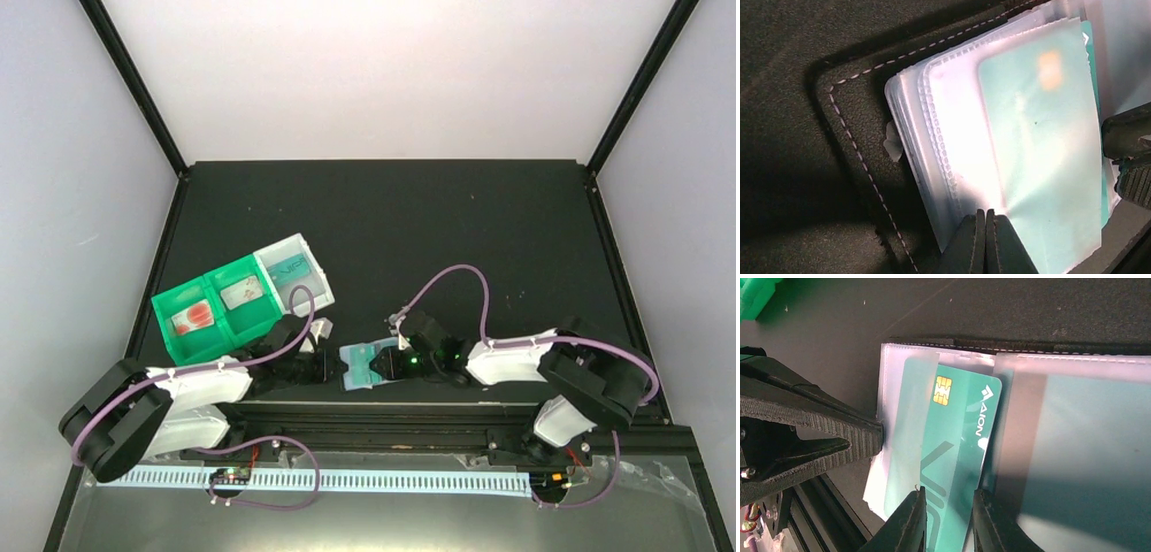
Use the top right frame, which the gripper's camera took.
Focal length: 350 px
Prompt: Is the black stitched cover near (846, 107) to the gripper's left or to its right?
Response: left

